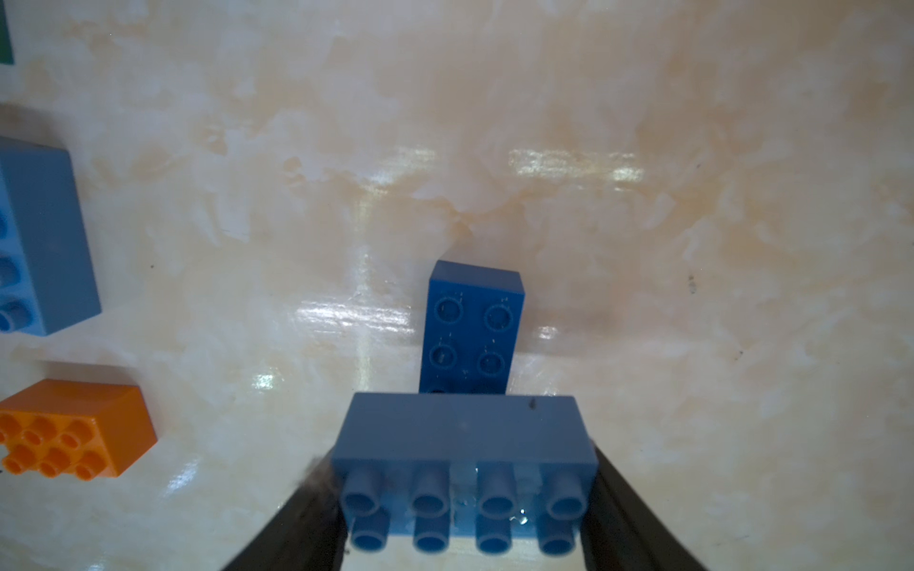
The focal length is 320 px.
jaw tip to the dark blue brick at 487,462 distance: 1 inch
